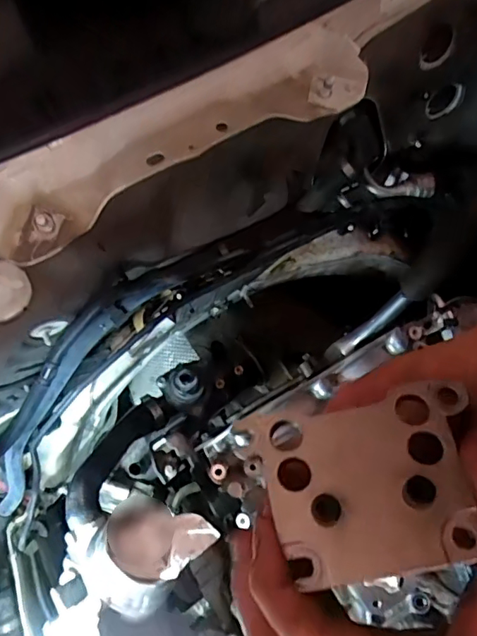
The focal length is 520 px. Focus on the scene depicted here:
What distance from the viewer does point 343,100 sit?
1.479ft

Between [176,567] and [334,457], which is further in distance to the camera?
[176,567]

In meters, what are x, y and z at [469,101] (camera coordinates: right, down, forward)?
(0.273, -0.256, 0.617)

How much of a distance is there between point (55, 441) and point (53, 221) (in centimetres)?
33.4

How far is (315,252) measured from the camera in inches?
26.44

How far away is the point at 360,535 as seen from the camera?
0.179m

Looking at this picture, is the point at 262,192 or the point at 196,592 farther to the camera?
the point at 262,192

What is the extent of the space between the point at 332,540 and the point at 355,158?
0.463 meters

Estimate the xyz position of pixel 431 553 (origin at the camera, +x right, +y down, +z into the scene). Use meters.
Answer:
(0.064, 0.078, 0.173)

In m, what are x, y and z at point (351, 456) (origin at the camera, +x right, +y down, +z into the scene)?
(0.041, 0.050, 0.190)

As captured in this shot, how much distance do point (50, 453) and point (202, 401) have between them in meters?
0.232

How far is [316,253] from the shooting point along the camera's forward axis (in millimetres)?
673

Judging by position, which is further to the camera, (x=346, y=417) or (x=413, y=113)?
(x=413, y=113)

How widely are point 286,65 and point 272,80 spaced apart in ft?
0.055

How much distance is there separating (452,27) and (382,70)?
0.280 feet

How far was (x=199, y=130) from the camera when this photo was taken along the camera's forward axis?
41.3cm

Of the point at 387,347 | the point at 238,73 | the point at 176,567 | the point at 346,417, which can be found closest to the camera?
the point at 346,417

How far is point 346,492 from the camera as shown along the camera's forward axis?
18.6cm

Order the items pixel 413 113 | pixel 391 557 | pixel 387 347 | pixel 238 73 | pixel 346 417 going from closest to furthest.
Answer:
pixel 391 557, pixel 346 417, pixel 238 73, pixel 387 347, pixel 413 113

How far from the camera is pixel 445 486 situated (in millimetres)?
181

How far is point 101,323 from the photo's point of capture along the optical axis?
0.524 m

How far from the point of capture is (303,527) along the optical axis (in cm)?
18.2

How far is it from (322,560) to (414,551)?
3.0cm
